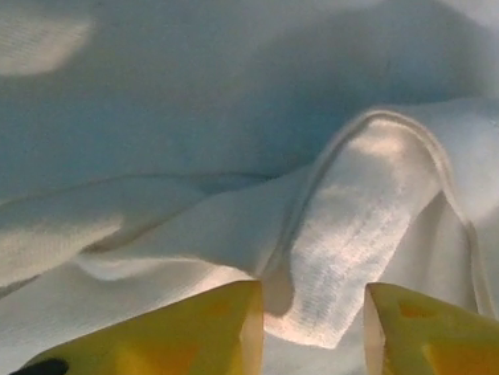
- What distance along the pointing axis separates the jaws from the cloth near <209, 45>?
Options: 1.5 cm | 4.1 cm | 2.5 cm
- 4.1 cm
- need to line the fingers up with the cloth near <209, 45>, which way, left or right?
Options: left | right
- left
